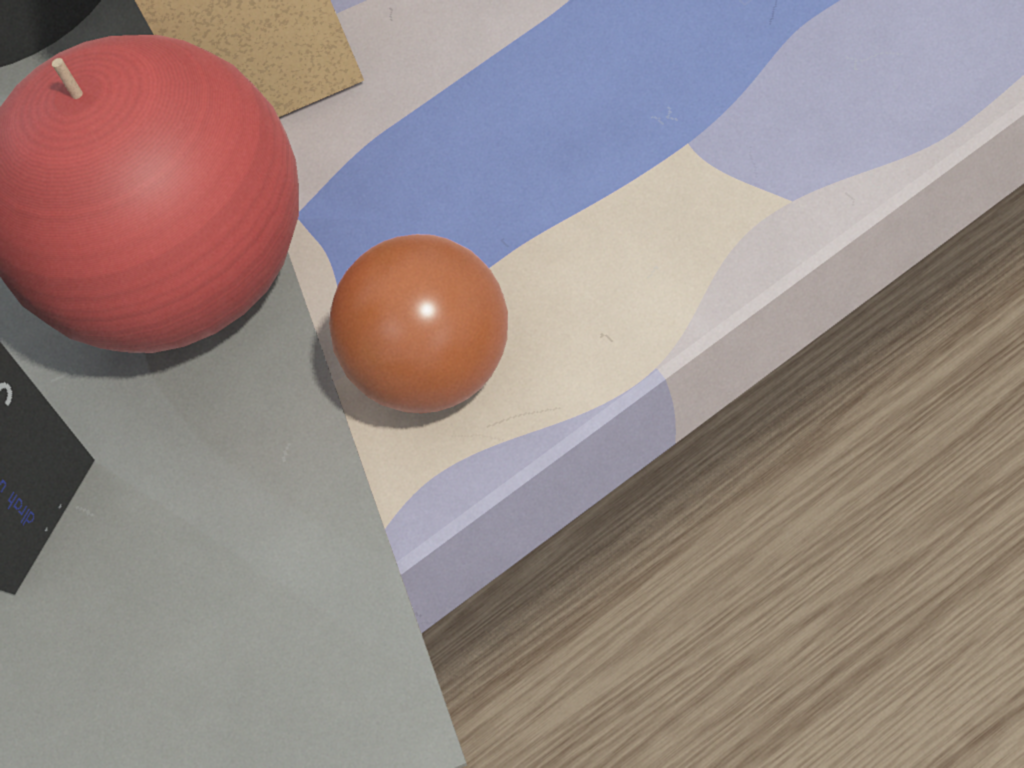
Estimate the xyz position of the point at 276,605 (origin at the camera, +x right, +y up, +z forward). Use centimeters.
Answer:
(-5.1, -4.8, 39.8)

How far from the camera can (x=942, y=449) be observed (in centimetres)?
113.1

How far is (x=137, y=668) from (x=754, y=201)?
17.7cm

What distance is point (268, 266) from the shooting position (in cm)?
42.1

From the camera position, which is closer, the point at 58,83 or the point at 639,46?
the point at 58,83

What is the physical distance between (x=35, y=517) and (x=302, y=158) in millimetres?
119

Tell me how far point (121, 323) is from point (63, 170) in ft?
0.121

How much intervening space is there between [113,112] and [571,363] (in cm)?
11.6

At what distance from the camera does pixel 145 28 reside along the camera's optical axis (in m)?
0.517

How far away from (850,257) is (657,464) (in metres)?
0.753

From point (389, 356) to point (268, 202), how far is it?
50mm

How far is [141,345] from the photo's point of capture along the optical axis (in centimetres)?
42.0

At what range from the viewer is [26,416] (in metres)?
0.406

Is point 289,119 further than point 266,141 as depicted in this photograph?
Yes

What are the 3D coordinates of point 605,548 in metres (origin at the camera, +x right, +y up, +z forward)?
(0.059, -0.103, 1.148)

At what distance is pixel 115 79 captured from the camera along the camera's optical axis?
0.404 m

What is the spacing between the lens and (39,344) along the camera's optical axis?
45.8 centimetres

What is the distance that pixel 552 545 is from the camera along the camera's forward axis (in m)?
1.158

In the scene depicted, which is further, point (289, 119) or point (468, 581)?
point (289, 119)

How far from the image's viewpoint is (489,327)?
39.7 centimetres

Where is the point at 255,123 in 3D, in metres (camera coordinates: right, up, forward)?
(-0.058, 0.059, 0.413)
